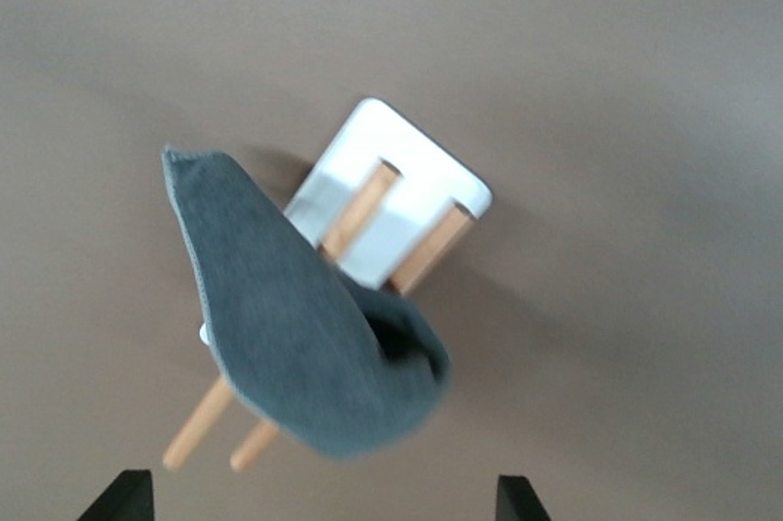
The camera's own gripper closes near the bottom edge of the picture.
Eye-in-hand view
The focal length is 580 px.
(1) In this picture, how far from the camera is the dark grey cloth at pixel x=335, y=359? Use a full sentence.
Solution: The camera's distance to the dark grey cloth comes out to 24.4 cm.
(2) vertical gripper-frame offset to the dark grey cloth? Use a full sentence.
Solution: For the arm to point straight at the dark grey cloth, its up/down shift in the gripper's own frame is 2.5 cm up.
